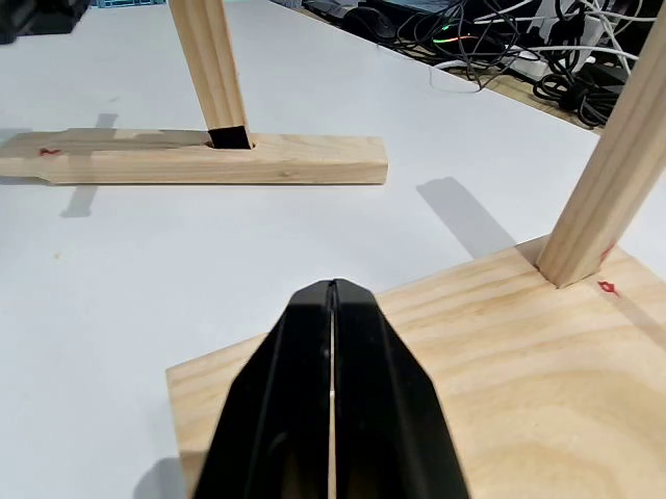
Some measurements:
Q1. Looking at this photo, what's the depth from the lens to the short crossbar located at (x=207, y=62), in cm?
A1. 18.1 cm.

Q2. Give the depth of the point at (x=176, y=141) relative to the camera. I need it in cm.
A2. 22.0 cm.

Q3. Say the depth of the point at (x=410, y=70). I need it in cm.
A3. 42.8 cm.

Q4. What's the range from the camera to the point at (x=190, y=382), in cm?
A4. 13.3 cm.

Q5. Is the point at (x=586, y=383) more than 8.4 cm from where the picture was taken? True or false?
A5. True.

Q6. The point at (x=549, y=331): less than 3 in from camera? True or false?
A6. False.

